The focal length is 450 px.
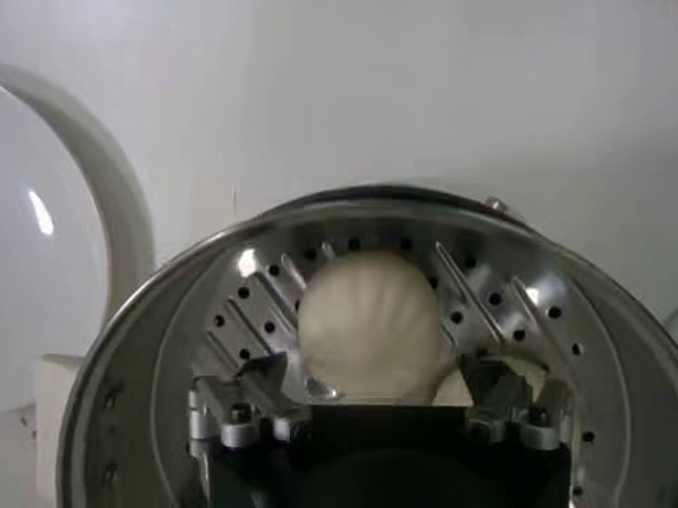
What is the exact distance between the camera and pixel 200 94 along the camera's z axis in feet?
1.263

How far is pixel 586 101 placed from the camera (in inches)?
13.79

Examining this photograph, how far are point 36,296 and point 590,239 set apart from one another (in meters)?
0.505

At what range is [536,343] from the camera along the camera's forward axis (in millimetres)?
246

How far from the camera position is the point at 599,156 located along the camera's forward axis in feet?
1.171

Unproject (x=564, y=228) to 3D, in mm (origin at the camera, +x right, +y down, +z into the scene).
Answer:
(188, -21, 371)

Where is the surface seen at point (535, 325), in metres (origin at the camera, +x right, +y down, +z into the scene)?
(0.108, 0.039, 0.245)

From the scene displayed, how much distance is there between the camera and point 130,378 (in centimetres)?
24.9

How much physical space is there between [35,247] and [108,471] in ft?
0.892

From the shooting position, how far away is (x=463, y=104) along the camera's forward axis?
1.187 ft

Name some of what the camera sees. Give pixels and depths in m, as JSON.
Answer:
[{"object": "steamed baozi", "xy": [369, 329], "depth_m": 0.237}]

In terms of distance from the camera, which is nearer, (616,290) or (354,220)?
(616,290)

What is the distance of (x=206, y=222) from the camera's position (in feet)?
1.334

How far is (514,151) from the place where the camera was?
0.364 meters

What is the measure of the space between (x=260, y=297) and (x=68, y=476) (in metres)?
0.123

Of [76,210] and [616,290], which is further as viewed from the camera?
[76,210]

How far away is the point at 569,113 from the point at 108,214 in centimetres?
40.6

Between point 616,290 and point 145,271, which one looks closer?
point 616,290
